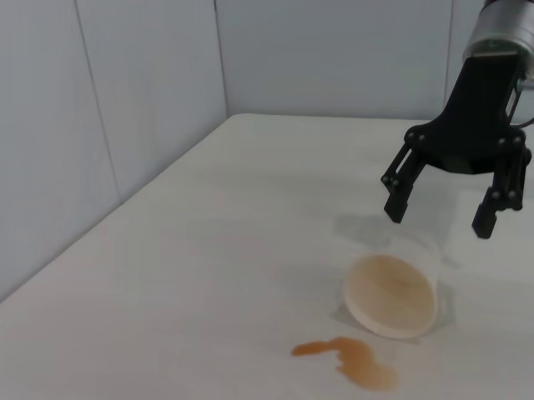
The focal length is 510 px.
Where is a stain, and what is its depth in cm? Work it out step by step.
Position in the image: (371, 375)
Edge pixels: (312, 341), (397, 381)
Size in pixels = sqrt((397 - 312)^2 + (381 - 341)^2) = 94 px
Physical size ≈ 7.1 cm
Distance from the camera = focal length * physical size / size in pixels = 510 * 7.1 / 94 = 38.5 cm
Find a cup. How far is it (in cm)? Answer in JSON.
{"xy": [390, 287], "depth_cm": 42.8}
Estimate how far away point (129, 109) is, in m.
0.667
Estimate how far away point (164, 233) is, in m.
0.580
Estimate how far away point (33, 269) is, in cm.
52.0
